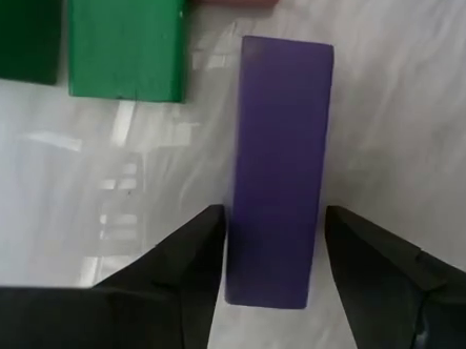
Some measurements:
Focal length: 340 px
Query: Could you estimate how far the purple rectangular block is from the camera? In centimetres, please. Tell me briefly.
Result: Close to 8.8 centimetres.
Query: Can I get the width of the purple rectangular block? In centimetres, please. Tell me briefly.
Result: Somewhere near 2.2 centimetres.
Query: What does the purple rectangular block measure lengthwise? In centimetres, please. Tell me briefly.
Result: Around 7.1 centimetres long.
